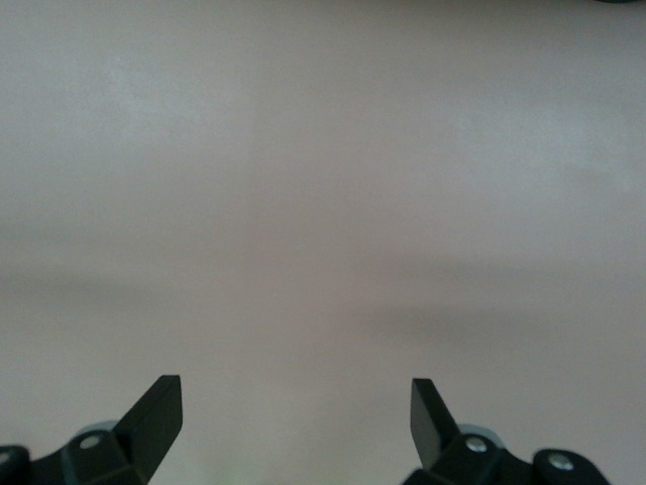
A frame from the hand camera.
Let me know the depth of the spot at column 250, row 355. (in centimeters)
61.9 centimeters.
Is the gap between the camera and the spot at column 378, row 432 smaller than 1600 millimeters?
Yes.
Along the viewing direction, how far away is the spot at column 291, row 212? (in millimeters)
578 millimeters.
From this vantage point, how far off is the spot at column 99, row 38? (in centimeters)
51.9 centimeters.
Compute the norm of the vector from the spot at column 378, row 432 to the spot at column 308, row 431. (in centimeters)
11.7 centimeters.
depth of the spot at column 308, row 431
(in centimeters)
65.0 centimeters.
